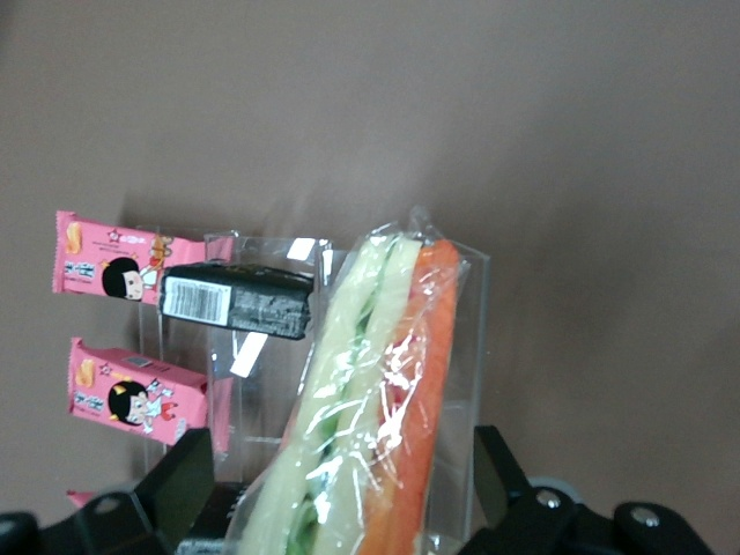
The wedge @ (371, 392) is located 19 millimetres from the end effector's fingertips.
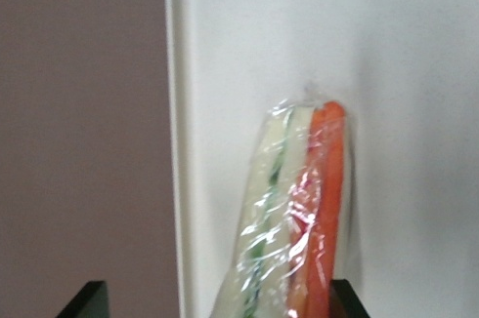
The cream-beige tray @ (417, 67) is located 146 millimetres from the end effector's fingertips.
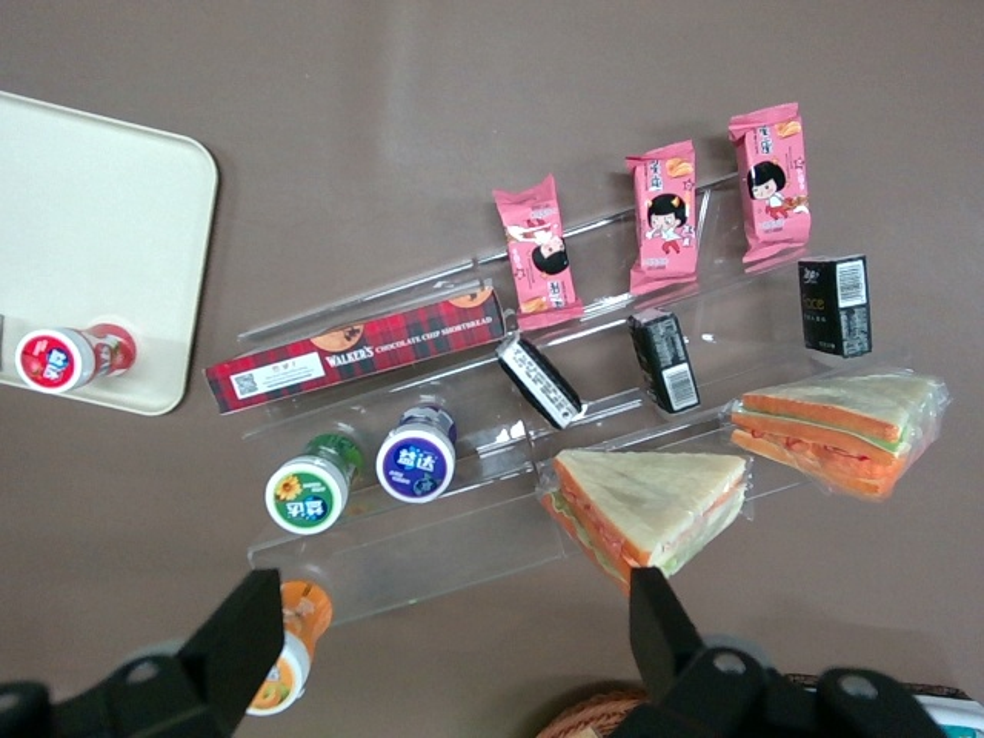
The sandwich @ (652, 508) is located 241 millimetres from the end effector's fingertips.
